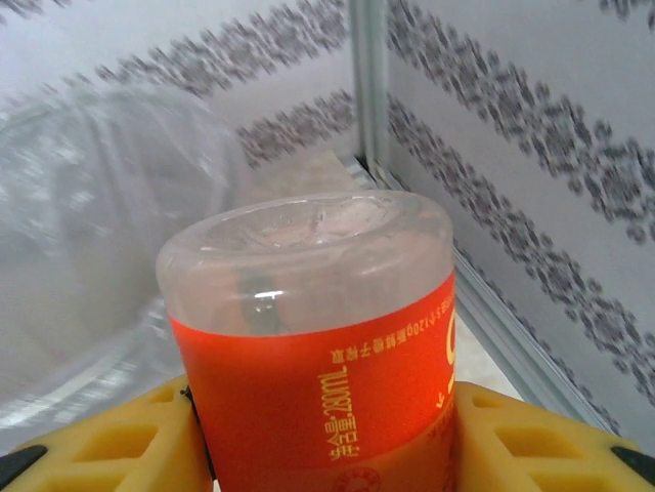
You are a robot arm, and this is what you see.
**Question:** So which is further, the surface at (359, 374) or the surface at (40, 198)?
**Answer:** surface at (40, 198)

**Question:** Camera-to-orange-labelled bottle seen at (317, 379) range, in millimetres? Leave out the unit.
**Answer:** 62

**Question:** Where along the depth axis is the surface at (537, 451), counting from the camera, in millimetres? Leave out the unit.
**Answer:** 69

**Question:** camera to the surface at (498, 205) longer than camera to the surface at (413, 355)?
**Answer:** yep

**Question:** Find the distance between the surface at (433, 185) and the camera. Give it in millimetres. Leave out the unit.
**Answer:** 558

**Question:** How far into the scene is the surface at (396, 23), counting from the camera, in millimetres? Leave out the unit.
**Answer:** 471

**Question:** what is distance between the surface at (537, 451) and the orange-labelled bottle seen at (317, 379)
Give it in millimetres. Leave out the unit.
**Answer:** 42

